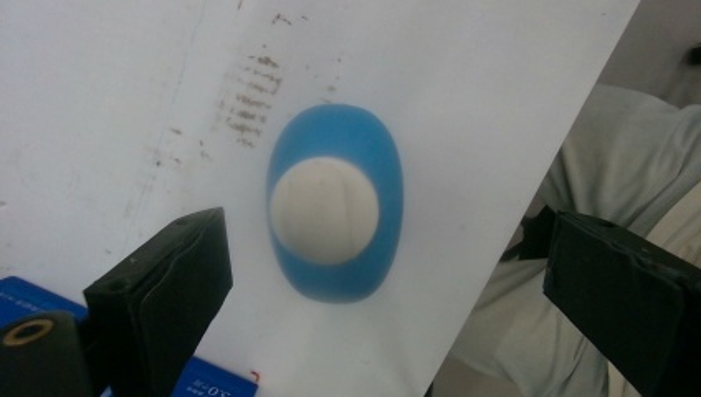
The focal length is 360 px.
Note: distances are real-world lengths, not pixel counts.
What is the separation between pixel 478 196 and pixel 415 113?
8.4 centimetres

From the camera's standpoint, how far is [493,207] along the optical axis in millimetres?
292

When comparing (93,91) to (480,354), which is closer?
(93,91)

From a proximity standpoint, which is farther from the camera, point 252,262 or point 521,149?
point 252,262

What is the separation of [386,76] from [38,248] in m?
0.338

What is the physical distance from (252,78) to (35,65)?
180mm

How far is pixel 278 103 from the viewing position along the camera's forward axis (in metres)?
0.287

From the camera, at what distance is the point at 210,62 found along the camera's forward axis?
284 mm

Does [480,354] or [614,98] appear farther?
[480,354]

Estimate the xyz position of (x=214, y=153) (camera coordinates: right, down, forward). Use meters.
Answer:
(-0.113, -0.038, 0.296)

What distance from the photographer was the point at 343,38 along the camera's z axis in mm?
276

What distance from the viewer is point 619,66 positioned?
84.1 centimetres

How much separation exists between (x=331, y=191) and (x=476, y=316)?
413 millimetres

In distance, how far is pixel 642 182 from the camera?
397 mm

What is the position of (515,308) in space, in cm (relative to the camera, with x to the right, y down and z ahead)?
(20.1, 13.4, 43.7)

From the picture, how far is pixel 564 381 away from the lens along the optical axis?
433 millimetres

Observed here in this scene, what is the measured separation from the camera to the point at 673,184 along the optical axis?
387 millimetres

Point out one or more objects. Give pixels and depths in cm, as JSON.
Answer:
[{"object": "blue bottle", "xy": [334, 202], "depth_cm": 9.8}]
